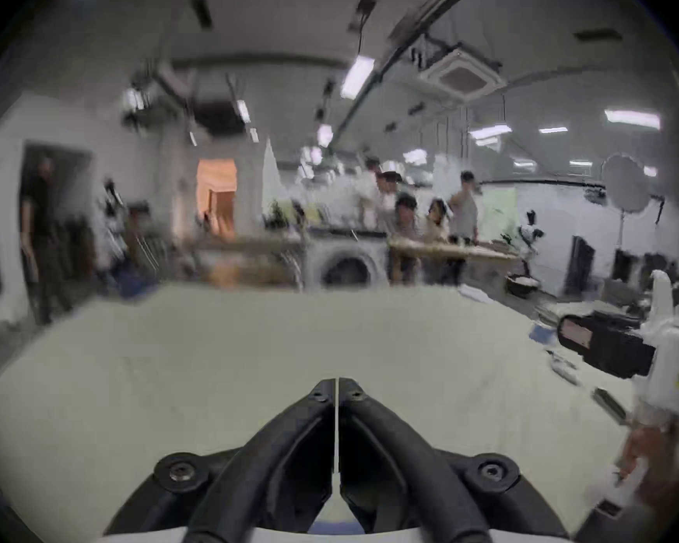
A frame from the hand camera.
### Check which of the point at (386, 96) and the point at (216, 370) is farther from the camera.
The point at (386, 96).

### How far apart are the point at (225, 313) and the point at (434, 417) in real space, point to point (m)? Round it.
Roughly 0.7 m.

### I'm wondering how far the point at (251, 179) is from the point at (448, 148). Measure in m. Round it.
Roughly 5.9 m.

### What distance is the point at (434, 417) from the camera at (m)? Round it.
Roughly 0.3 m.

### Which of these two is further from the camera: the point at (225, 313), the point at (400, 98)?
The point at (400, 98).

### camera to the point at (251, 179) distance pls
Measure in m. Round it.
Roughly 5.5 m.

